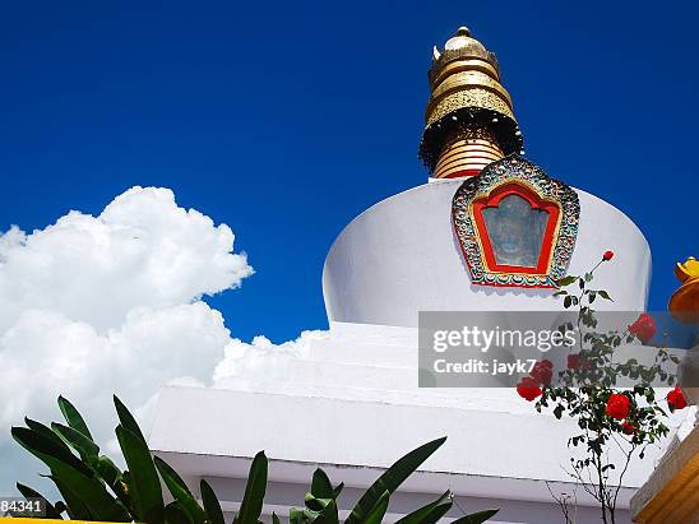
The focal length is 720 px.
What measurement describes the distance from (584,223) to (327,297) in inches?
129

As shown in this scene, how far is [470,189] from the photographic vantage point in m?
8.39

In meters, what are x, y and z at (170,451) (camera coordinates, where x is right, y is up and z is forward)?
(-1.18, -1.25, 4.76)

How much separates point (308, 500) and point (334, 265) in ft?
22.6

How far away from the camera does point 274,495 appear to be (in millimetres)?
4999

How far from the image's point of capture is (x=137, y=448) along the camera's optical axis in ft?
6.61

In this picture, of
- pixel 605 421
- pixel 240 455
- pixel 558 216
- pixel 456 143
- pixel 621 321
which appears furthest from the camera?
pixel 456 143

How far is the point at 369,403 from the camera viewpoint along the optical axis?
5.12 metres

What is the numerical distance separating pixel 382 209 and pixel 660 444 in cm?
452

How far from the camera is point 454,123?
12.1m

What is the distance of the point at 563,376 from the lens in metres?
3.25

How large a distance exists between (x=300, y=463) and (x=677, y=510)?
8.96 feet

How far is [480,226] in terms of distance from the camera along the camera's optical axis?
8.15 meters

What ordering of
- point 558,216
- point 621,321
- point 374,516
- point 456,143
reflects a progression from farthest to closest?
1. point 456,143
2. point 558,216
3. point 621,321
4. point 374,516

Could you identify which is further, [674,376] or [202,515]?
[674,376]

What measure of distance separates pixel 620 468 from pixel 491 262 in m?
3.28

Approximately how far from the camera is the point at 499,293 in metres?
7.60

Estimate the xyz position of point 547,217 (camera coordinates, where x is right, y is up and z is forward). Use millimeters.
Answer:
(2267, 511, 8277)

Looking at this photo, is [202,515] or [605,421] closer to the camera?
[202,515]

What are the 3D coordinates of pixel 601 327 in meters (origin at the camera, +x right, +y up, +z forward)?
(2.19, -0.57, 6.30)

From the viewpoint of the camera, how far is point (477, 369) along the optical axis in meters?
6.13

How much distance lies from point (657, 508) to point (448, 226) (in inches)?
224

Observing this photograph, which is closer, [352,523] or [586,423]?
[352,523]
